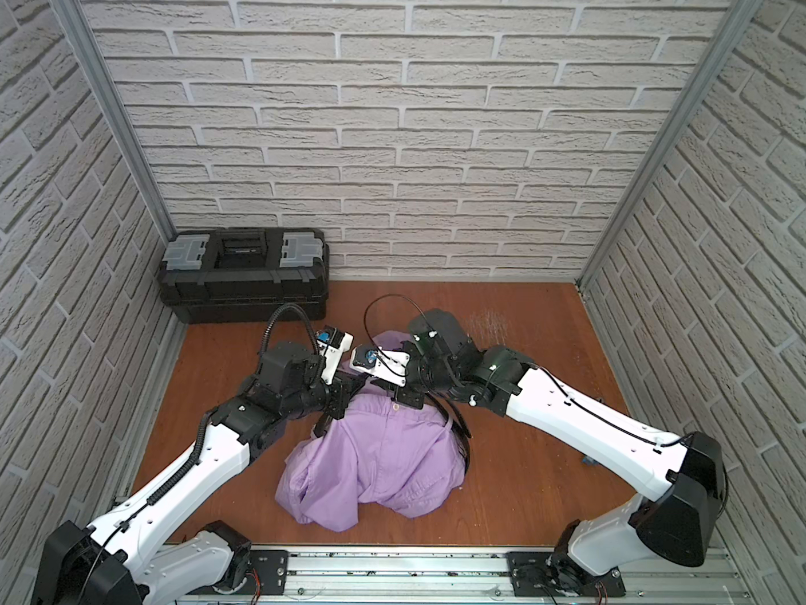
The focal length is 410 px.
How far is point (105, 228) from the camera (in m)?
0.87
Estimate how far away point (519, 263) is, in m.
1.24
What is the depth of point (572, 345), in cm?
109.2
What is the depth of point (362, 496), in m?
0.77
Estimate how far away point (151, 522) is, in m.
0.43
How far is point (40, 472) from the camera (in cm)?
70.7
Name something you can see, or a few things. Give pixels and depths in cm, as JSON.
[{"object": "black plastic toolbox", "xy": [206, 275], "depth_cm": 99.5}]
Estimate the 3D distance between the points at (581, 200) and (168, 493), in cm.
110.5
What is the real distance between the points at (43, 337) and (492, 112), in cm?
96.8
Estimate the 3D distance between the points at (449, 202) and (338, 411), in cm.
66.3
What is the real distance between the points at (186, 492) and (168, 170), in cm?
82.3
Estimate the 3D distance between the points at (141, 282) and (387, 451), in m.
0.72
